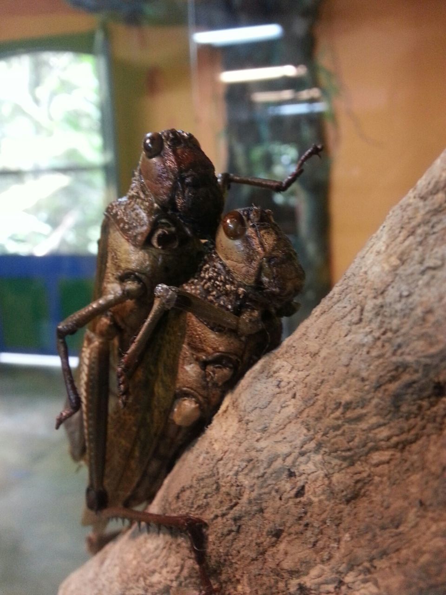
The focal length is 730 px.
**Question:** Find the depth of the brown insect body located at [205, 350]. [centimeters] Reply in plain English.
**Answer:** 14.9 cm from the camera.

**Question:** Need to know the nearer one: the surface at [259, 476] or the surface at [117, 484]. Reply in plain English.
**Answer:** It looks like the surface at [259, 476] is nearer.

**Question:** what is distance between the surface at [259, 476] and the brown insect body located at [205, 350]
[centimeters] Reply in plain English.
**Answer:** Straight line: 2.8 cm.

